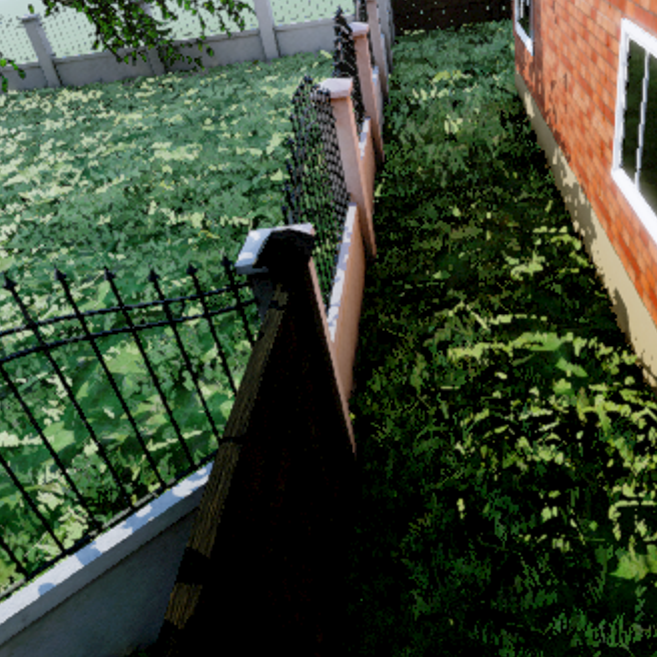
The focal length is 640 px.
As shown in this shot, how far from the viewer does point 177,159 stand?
13.7 meters

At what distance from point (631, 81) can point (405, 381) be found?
10.8ft

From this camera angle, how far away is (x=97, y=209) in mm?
11746

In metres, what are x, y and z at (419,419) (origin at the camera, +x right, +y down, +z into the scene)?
(0.86, 0.84, 5.87)

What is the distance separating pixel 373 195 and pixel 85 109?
484 inches

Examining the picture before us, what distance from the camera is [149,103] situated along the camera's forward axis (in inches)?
707

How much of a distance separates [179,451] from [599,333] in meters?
4.25

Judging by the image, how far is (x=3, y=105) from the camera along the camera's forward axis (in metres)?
21.1

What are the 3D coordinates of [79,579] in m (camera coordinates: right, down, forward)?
(-1.51, 1.53, 4.01)

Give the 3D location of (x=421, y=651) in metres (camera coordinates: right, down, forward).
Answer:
(0.59, 2.03, 3.99)

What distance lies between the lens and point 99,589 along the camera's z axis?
163 inches

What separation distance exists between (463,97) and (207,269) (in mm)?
7141

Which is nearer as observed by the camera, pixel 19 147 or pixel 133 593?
pixel 133 593

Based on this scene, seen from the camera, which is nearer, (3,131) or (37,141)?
(37,141)

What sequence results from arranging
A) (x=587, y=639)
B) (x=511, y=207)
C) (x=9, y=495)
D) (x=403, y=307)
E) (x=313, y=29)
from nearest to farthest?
1. (x=587, y=639)
2. (x=9, y=495)
3. (x=403, y=307)
4. (x=511, y=207)
5. (x=313, y=29)

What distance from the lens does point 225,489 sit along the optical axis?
240 centimetres

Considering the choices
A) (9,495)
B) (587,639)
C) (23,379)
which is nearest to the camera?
(587,639)

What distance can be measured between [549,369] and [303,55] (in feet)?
54.1

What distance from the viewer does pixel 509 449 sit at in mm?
5079

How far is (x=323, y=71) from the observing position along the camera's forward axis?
677 inches

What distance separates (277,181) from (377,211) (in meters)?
2.80

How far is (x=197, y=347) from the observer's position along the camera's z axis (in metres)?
7.53

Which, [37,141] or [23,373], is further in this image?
[37,141]
